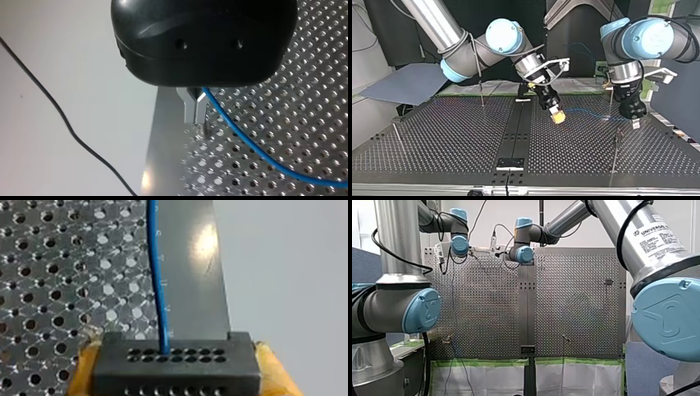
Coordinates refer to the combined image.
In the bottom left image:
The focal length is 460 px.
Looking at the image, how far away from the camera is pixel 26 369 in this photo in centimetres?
32.8

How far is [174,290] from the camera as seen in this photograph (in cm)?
35.6

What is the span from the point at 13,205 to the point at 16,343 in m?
0.10

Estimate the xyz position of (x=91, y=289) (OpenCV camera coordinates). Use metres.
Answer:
(-0.062, -0.007, 0.344)

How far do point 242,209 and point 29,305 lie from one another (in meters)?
0.20

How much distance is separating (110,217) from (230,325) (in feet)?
0.44

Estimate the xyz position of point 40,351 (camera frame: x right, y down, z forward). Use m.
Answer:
(-0.097, 0.039, 0.331)

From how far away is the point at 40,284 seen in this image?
342mm

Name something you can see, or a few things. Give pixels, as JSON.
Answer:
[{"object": "black rectangular plastic connector", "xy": [176, 370]}, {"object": "thin blue cable", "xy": [153, 240]}]

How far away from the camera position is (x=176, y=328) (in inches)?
13.88

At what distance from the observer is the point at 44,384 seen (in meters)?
0.33

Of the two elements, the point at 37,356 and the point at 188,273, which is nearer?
the point at 37,356

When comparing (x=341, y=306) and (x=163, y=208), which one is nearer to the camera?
(x=163, y=208)

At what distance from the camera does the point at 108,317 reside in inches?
13.58

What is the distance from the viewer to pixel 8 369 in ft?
1.07

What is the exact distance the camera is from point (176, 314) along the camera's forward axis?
35.4cm

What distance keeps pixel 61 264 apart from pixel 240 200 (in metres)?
0.17

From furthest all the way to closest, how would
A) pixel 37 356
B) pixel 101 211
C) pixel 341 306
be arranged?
pixel 341 306, pixel 101 211, pixel 37 356
